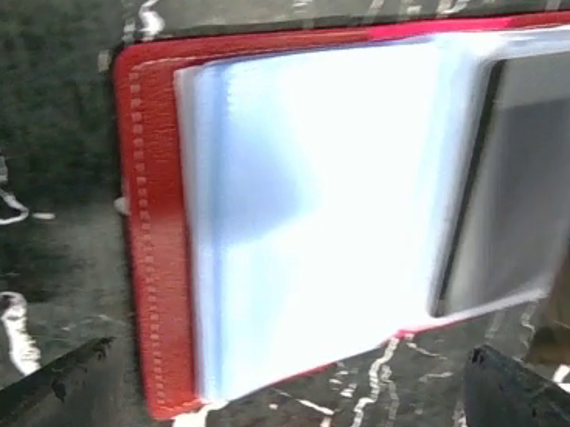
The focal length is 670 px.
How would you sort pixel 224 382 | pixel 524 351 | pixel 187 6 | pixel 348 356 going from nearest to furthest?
1. pixel 187 6
2. pixel 224 382
3. pixel 348 356
4. pixel 524 351

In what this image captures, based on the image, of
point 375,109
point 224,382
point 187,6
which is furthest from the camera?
point 224,382

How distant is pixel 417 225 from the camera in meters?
0.188

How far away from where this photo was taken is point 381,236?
18.4 centimetres

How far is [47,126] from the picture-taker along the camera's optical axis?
140 mm

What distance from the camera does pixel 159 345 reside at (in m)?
0.172

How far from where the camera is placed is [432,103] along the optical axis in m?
0.169

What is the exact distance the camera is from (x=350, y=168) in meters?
0.167

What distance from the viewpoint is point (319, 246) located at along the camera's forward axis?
17.5 cm

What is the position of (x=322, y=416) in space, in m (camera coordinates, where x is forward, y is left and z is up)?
(0.232, -0.013, -0.072)

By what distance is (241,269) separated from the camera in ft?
0.545

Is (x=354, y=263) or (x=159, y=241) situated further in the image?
(x=354, y=263)

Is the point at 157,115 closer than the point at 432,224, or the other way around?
the point at 157,115

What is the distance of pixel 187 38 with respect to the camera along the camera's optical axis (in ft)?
0.472

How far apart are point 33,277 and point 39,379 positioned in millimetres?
44

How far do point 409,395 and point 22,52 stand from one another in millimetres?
183

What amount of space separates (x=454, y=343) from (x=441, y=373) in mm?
15

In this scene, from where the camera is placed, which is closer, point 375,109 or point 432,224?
point 375,109

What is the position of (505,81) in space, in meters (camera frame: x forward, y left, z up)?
(0.175, -0.057, 0.034)

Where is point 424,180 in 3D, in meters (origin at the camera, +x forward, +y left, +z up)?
(0.181, -0.038, 0.008)

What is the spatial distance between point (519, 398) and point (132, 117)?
0.304 ft

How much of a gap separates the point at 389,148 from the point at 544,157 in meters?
0.057

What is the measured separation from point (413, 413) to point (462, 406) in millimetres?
26
